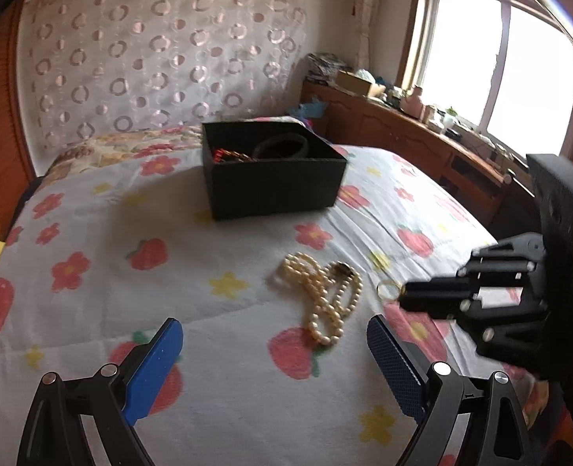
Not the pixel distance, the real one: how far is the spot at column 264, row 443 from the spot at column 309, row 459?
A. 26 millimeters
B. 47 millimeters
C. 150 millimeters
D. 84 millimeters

A. 26 millimeters

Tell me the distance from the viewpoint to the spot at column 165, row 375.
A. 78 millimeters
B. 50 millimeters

A. 78 millimeters

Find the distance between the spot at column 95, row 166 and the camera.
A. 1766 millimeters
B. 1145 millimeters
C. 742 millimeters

C. 742 millimeters

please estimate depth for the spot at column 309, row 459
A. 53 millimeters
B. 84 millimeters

B. 84 millimeters

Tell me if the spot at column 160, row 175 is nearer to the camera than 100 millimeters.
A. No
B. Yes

A. No

